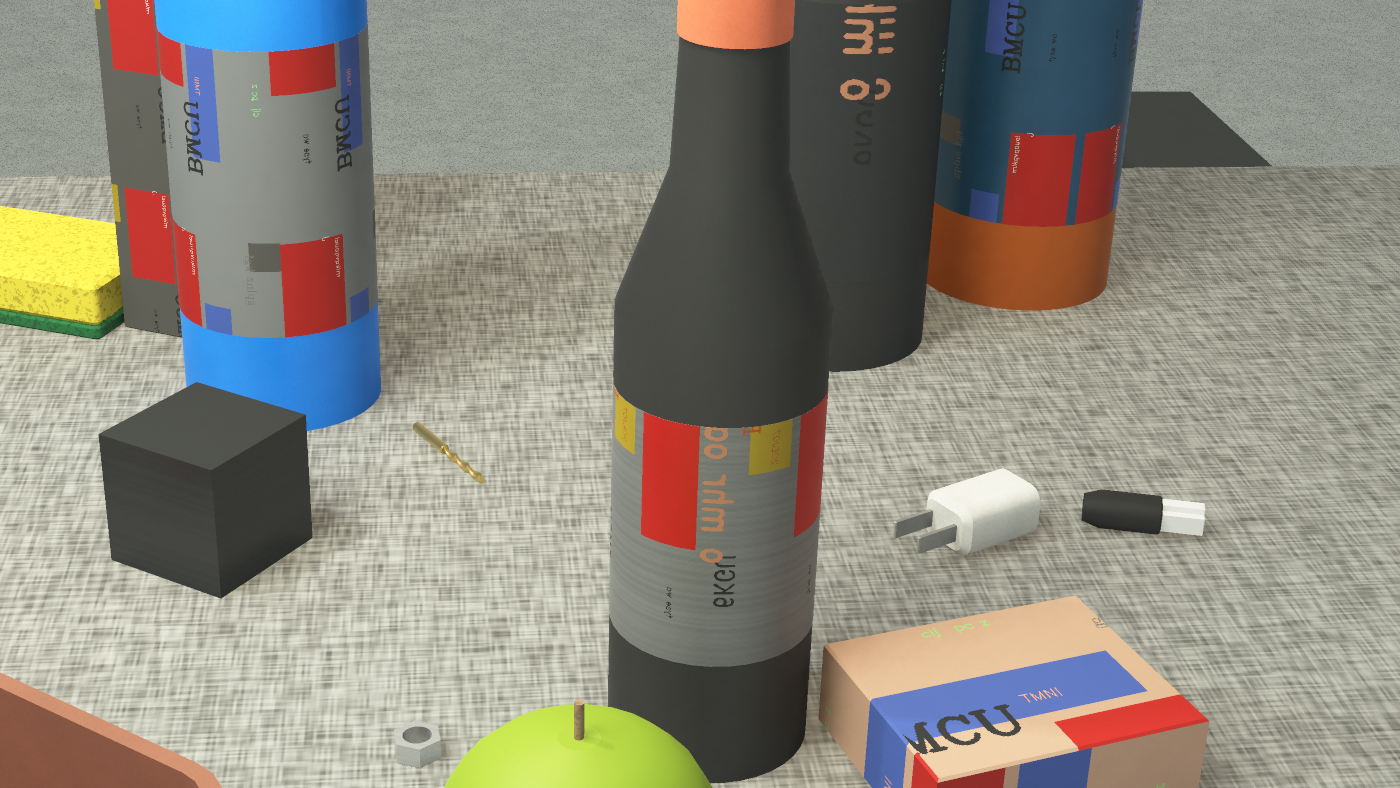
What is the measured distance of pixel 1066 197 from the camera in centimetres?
90.1

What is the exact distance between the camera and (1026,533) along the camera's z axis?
0.732 metres

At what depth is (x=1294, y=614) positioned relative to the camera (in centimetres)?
69.3

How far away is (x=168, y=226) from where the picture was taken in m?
0.844

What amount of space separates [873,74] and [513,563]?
0.801ft

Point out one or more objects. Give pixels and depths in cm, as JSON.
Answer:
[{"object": "bottle", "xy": [720, 413], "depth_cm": 54.6}, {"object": "plug", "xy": [1142, 513], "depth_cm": 73.4}]

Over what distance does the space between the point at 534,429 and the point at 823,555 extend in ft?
0.461

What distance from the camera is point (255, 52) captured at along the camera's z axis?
72.4 cm

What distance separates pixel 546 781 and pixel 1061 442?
371 mm

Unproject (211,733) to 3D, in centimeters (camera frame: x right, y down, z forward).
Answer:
(-14.5, 10.1, 61.2)

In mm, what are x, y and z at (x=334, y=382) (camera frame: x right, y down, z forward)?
(-140, -4, 790)

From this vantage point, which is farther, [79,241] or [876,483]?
[79,241]

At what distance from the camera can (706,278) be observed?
537 mm

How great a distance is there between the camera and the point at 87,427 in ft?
2.586

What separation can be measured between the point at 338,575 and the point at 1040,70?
0.377m

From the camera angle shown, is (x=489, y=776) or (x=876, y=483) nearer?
(x=489, y=776)

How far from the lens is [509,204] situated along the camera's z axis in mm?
1022
